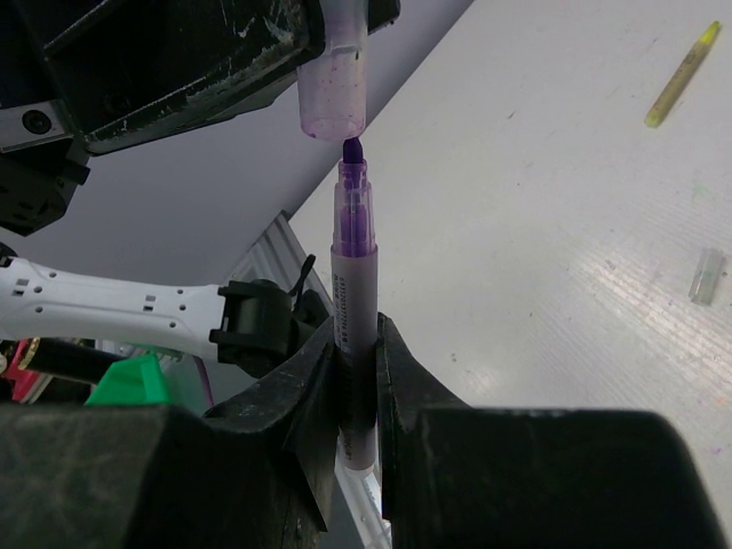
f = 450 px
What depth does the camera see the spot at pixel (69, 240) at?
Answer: The spot at pixel (69, 240) sits about 24.9in away.
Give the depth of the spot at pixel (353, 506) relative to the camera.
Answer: About 17.1in.
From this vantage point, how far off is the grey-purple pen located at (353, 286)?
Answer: 4.1in from the camera.
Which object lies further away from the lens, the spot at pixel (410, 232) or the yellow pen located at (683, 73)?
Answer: I'd go with the spot at pixel (410, 232).
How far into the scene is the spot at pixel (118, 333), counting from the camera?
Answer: Around 16.1in.
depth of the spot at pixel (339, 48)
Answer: About 2.9in from the camera.
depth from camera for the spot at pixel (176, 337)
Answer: About 16.5in from the camera.
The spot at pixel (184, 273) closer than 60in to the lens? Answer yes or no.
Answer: yes
